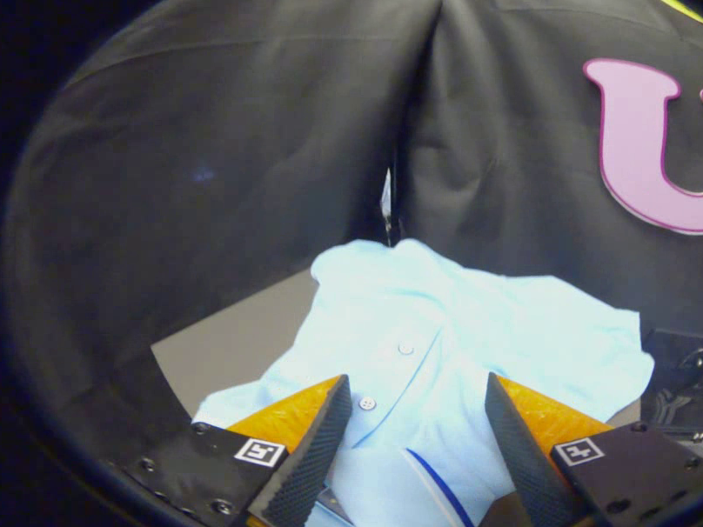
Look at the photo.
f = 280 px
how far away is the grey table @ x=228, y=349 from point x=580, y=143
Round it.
It's about 21 in.
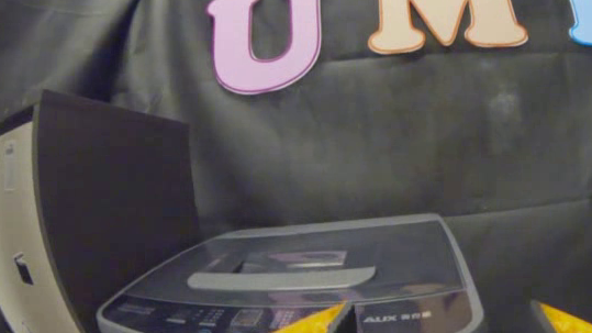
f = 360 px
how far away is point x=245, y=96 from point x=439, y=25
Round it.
It's about 17 in.
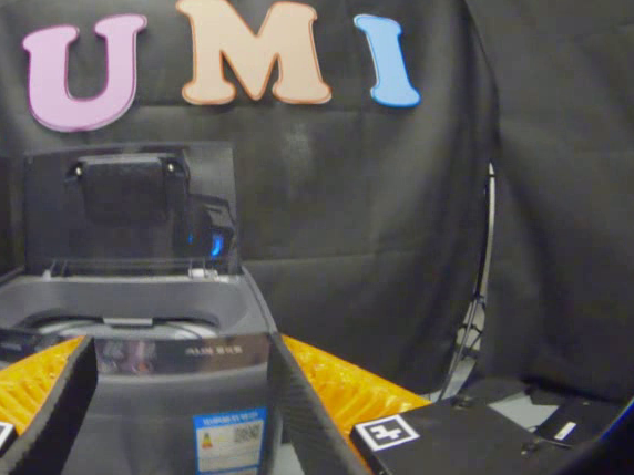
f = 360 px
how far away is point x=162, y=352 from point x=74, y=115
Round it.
It's about 25 in.
